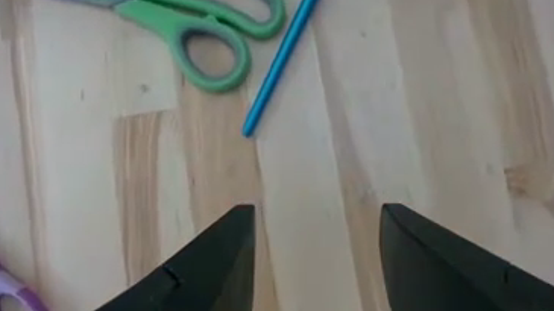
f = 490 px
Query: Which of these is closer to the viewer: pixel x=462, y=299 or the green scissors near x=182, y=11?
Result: pixel x=462, y=299
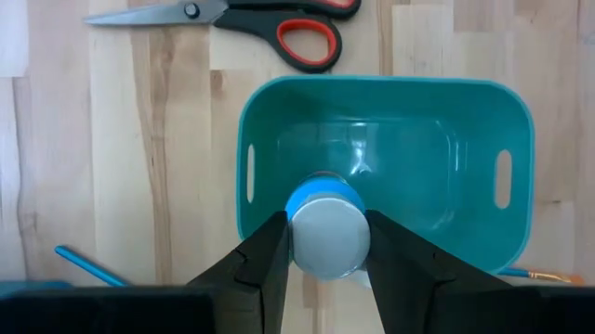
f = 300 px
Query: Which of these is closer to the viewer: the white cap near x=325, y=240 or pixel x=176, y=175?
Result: white cap near x=325, y=240
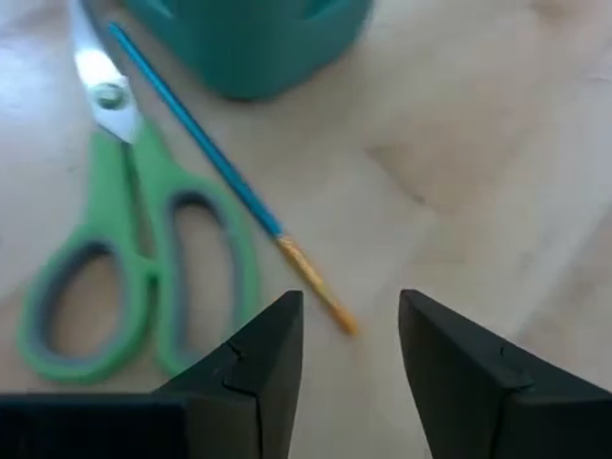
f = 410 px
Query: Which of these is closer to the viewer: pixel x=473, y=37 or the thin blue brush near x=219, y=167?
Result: thin blue brush near x=219, y=167
